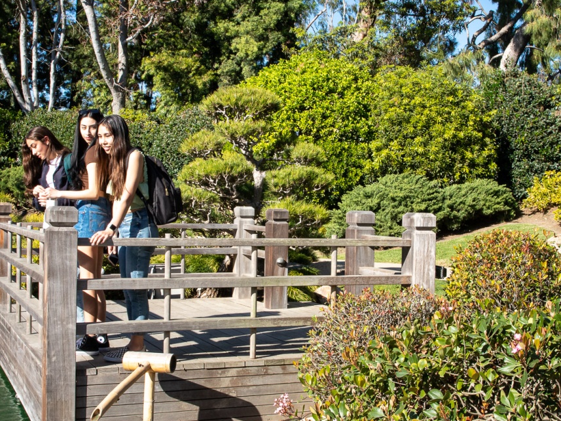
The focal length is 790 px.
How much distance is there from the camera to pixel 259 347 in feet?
21.3

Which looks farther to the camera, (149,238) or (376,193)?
(376,193)

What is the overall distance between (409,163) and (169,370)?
46.9 ft

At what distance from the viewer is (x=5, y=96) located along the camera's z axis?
27.3m

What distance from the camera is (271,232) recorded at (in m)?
8.71

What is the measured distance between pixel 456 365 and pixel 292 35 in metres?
21.3

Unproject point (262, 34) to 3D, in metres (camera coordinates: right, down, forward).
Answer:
(-0.54, -5.34, 23.97)

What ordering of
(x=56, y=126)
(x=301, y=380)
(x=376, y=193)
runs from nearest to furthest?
1. (x=301, y=380)
2. (x=376, y=193)
3. (x=56, y=126)

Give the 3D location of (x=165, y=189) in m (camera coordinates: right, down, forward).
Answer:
(-0.89, -0.16, 6.08)

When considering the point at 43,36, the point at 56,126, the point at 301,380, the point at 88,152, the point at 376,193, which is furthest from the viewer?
the point at 43,36

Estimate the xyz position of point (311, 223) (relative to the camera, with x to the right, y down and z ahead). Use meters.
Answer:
(0.46, 0.20, 11.96)

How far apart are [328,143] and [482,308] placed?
13165mm

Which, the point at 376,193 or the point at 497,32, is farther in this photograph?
the point at 497,32

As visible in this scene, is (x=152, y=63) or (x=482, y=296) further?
(x=152, y=63)

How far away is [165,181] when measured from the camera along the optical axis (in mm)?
6121

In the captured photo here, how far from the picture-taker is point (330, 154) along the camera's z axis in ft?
59.7

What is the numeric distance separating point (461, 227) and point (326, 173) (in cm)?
668

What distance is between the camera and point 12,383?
7502 millimetres

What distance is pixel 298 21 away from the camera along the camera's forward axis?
24708 millimetres

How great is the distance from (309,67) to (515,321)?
15.6 metres

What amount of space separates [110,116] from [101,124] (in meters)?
0.11

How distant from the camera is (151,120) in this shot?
2193cm

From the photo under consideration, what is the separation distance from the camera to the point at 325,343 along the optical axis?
5230mm
